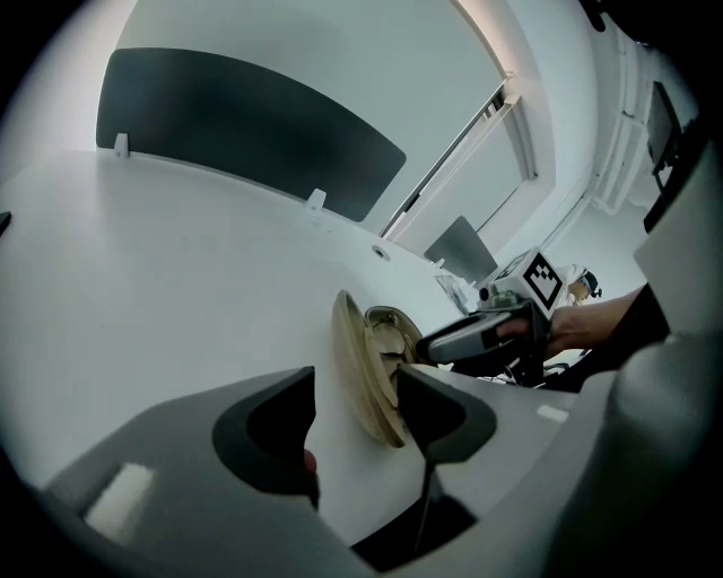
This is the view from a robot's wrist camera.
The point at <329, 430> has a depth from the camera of 5.4 inches.
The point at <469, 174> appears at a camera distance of 28.7 inches.
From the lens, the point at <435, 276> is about 26.8 inches away.
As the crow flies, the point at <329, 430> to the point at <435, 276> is 26.6 inches.
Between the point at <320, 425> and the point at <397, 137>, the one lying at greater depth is the point at <397, 137>.
